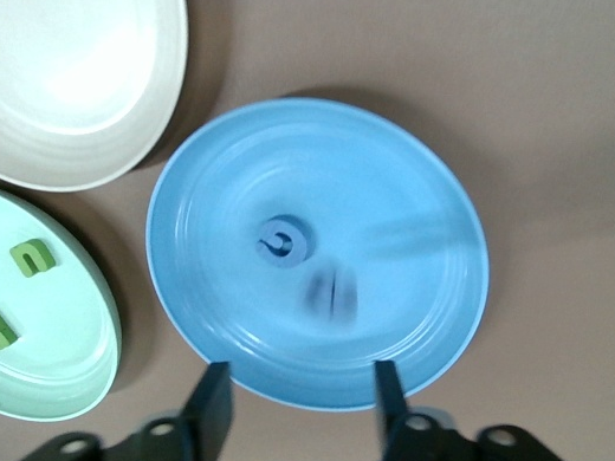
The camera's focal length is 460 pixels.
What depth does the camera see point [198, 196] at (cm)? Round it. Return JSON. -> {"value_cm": 28}
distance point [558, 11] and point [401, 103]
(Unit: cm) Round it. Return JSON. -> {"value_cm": 8}
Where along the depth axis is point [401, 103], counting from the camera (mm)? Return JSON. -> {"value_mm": 239}
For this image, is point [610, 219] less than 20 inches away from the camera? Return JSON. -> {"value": true}
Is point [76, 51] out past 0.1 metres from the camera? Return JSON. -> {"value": true}
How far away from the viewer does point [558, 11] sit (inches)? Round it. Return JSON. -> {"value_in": 8}
